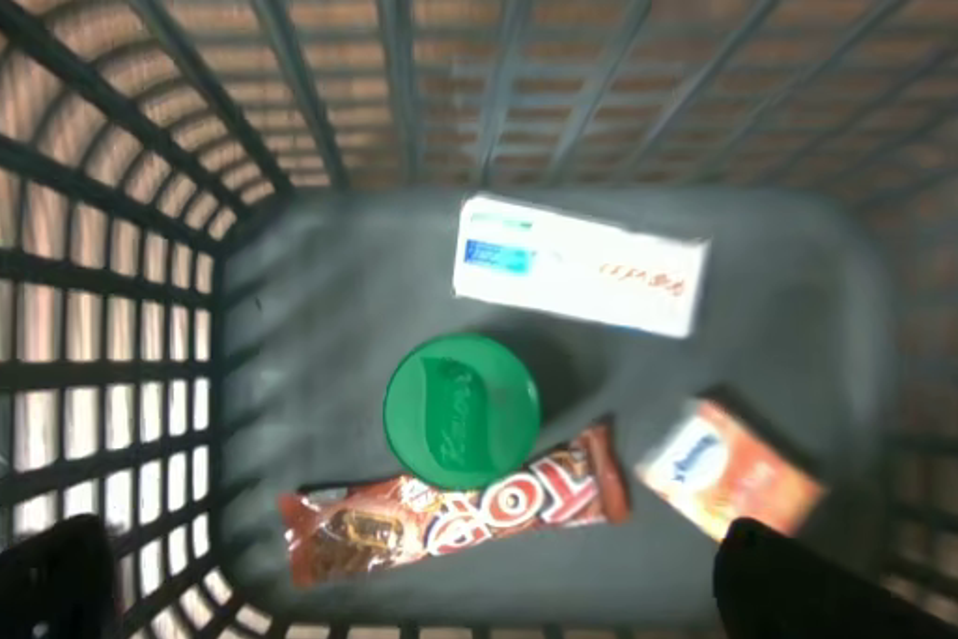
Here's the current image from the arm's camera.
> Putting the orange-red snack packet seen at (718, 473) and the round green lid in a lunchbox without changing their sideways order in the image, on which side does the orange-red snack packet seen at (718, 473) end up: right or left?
right
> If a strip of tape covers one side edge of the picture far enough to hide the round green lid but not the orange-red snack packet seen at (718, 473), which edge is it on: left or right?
left
